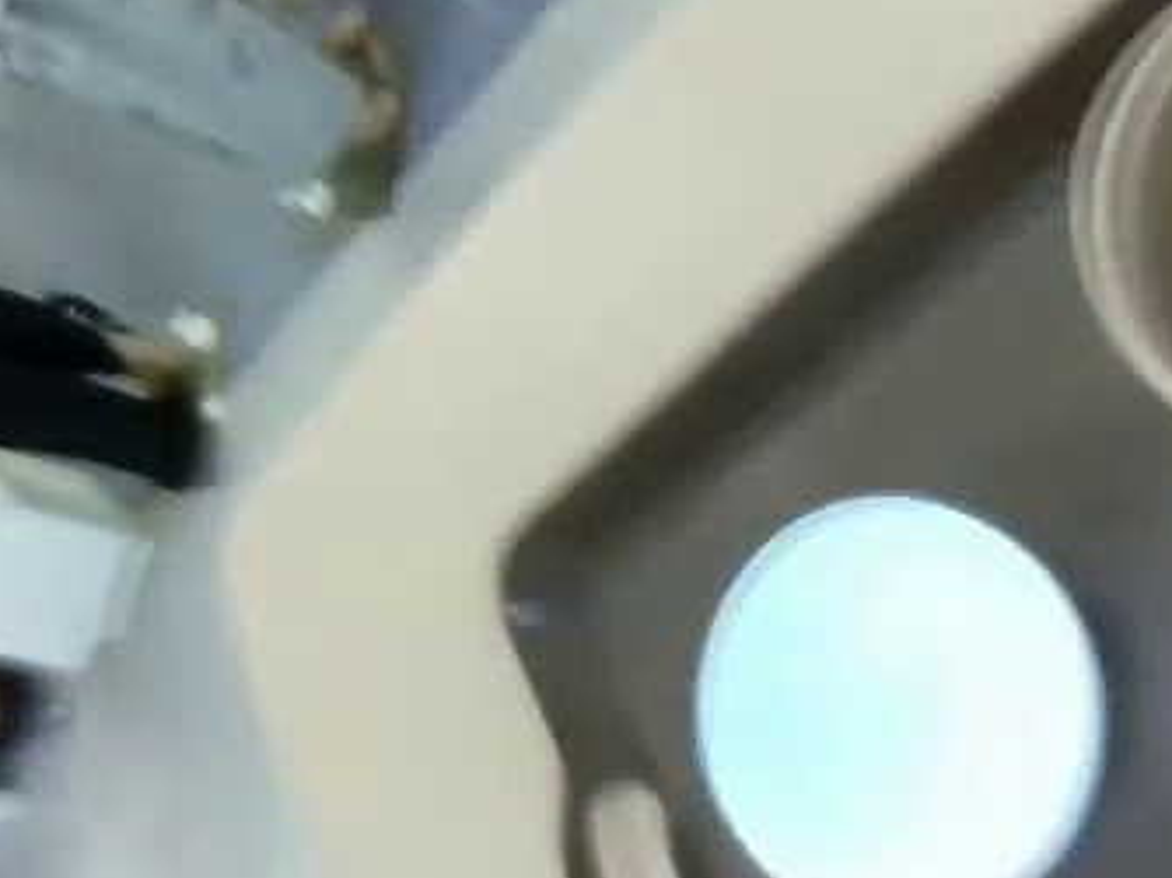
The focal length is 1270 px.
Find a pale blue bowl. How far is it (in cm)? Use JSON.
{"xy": [900, 711], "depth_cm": 34.7}
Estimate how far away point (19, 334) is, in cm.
159.8
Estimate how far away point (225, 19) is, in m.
1.367
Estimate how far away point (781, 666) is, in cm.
35.9
